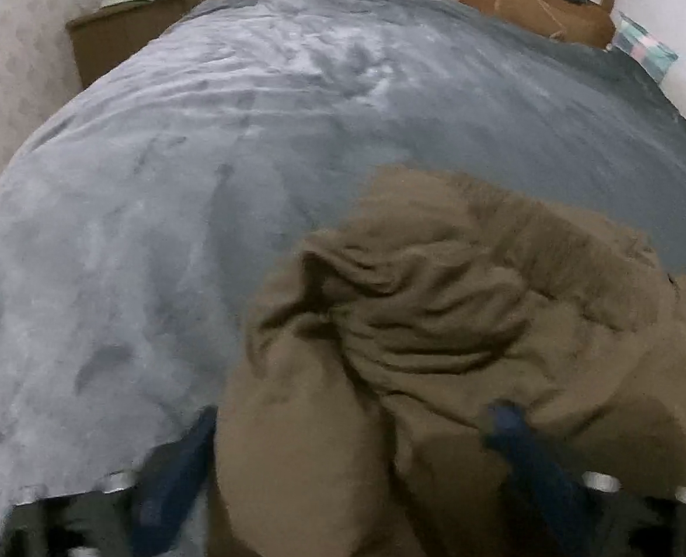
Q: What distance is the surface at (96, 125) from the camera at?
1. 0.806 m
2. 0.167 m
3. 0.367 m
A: 3
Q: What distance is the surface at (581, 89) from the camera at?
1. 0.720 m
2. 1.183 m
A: 1
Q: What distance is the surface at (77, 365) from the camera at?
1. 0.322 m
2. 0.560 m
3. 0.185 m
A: 3
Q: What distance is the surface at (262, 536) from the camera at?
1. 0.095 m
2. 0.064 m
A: 1
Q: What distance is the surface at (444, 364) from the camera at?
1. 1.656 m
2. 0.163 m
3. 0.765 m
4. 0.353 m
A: 2
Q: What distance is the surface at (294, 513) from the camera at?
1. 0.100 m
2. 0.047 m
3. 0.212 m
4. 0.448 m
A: 1
